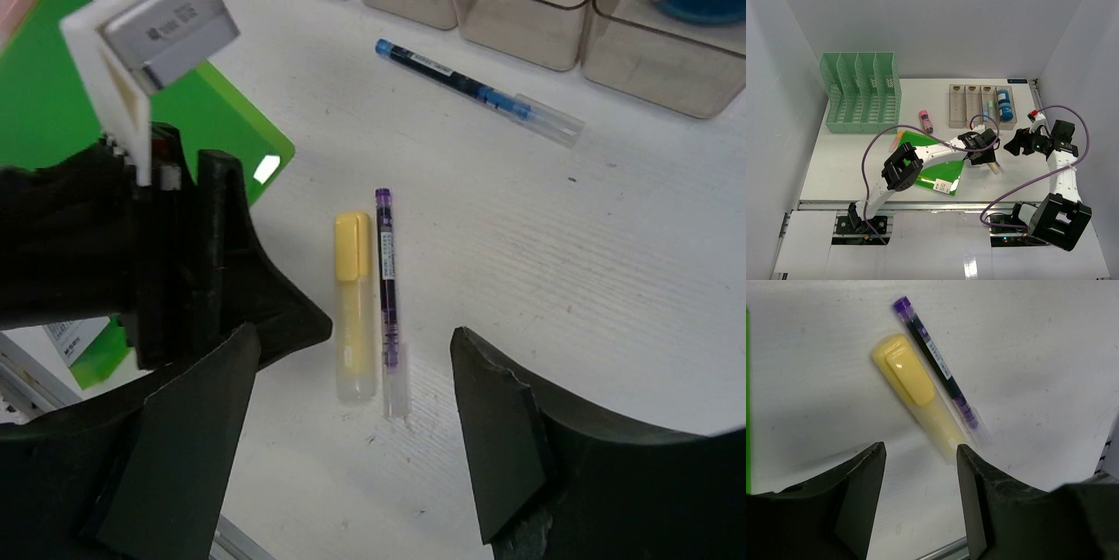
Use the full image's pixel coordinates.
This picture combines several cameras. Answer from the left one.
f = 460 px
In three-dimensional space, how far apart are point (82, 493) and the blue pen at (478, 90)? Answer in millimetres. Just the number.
276
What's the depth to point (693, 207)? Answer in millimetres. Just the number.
237
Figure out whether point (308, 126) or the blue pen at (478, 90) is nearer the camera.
blue pen at (478, 90)
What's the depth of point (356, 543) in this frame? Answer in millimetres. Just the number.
284
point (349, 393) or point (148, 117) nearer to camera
point (148, 117)
